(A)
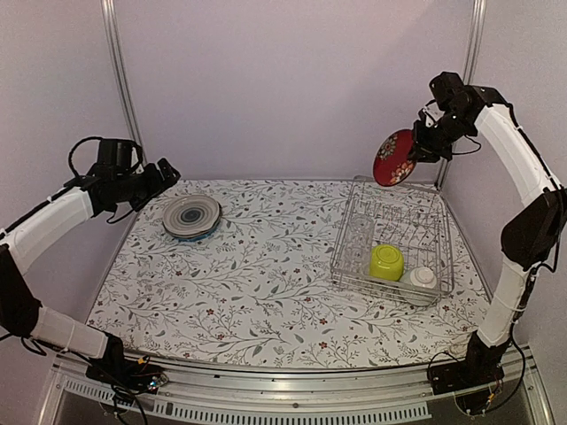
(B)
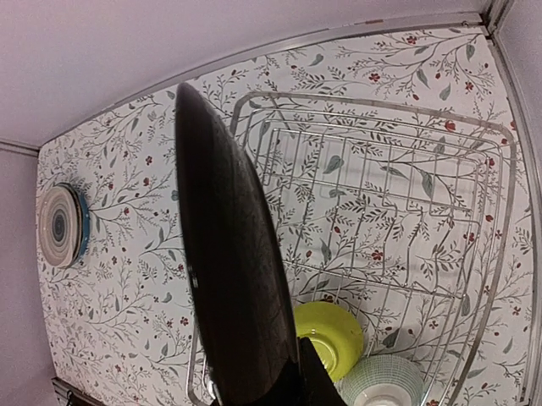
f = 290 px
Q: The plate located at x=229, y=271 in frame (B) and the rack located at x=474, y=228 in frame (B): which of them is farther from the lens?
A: the rack
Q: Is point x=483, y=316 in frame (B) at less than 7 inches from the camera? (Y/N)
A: N
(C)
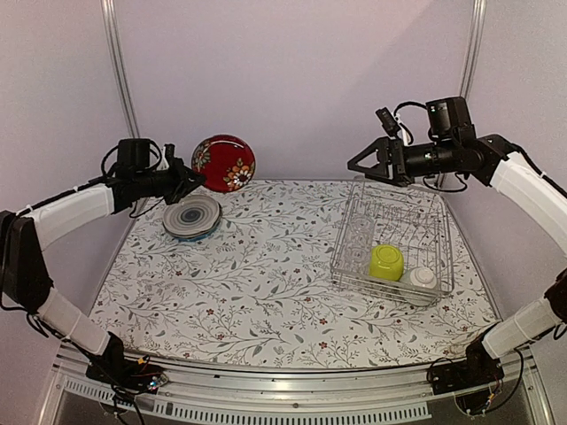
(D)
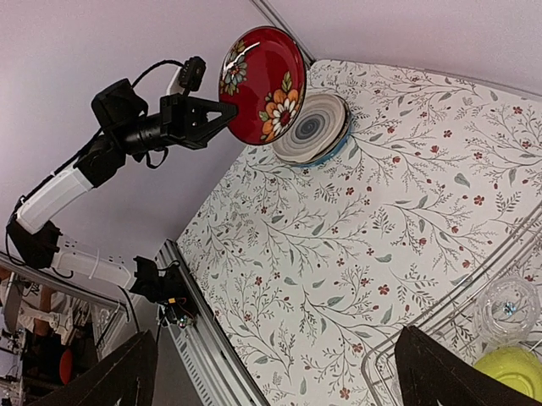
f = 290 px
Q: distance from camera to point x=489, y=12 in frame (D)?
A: 11.7 inches
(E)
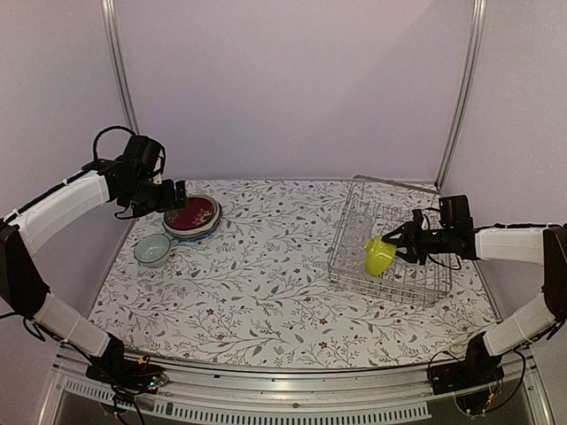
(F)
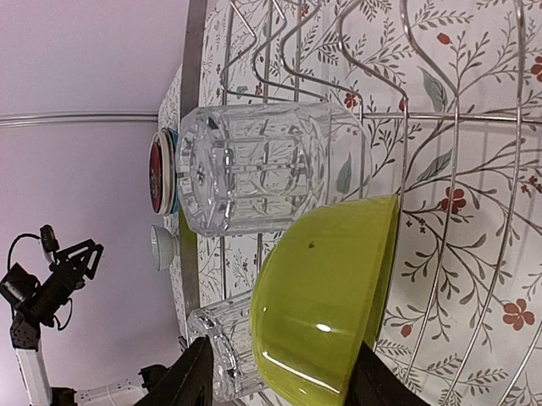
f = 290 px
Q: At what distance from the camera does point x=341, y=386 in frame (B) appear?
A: 12.4 inches
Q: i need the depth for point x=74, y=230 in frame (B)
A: 19.8 inches
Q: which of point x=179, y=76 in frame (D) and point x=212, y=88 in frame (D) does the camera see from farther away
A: point x=212, y=88 in frame (D)
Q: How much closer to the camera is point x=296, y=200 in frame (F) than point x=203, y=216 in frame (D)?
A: 25.9 inches
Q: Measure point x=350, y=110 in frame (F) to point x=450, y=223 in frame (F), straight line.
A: 4.3 inches
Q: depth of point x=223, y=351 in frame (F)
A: 5.6 inches
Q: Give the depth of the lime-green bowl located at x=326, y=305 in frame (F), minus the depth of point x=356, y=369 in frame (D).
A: -10.9 inches
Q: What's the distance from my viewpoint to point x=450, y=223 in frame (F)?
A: 5.7 inches
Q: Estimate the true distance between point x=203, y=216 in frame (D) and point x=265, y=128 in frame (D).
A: 18.9 inches
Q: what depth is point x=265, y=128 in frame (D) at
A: 14.4 inches
